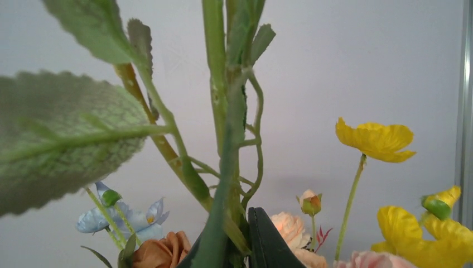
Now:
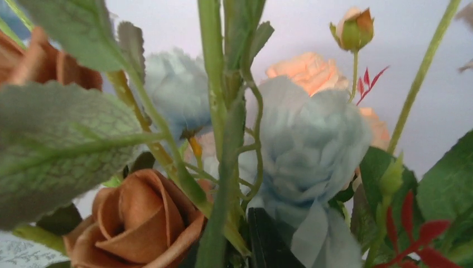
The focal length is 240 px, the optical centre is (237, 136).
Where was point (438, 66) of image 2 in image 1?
[381, 195]
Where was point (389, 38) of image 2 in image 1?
[343, 174]
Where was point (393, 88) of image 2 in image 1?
[352, 210]
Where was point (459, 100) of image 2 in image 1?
hidden
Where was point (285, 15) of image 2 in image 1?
[269, 157]
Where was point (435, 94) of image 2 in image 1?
hidden
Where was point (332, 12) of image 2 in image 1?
[301, 156]
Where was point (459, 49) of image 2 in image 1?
[392, 184]
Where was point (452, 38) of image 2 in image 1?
[386, 176]
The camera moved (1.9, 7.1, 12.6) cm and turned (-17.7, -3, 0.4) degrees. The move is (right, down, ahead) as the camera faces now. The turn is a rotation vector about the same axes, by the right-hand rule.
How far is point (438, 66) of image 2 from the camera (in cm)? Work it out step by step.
Match in image 1: (381, 195)
Lens distortion: small
Without the rotation = (381, 195) rotated by (17.7, 3, -0.4) degrees = (395, 119)
Parallax in y = 119 - 66 = 53 px
Pixels from centre = 119 - 136 = -17 px
Depth = (focal length × move down - pixels from centre × move ahead) / parallax = (240 × 7.1 - (-17) × 12.6) / 53 = (1704 - (-214.2)) / 53 = 1918.2 / 53 = 36.2 cm
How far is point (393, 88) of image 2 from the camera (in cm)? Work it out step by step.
Match in image 1: (352, 210)
Lens distortion: small
Without the rotation = (352, 210) rotated by (17.7, 3, -0.4) degrees = (363, 134)
Parallax in y = 134 - 88 = 46 px
Pixels from centre = 134 - 136 = -2 px
Depth = (focal length × move down - pixels from centre × move ahead) / parallax = (240 × 7.1 - (-2) × 12.6) / 46 = (1704 - (-25.2)) / 46 = 1729.2 / 46 = 37.6 cm
